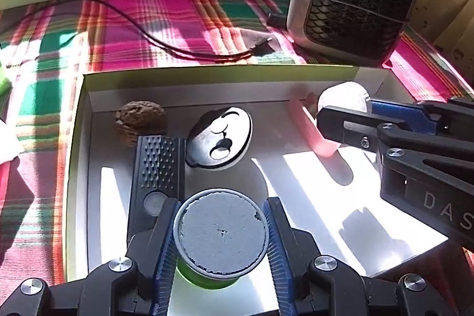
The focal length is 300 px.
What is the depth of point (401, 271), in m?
0.15
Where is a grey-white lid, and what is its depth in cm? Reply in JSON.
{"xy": [220, 233], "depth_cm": 9.9}
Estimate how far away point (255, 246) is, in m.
0.10
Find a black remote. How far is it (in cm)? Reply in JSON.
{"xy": [156, 173], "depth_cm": 14.7}
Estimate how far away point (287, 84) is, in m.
0.22
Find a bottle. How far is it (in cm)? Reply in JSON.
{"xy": [344, 98], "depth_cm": 16.2}
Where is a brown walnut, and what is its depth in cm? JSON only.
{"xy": [142, 117], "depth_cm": 16.6}
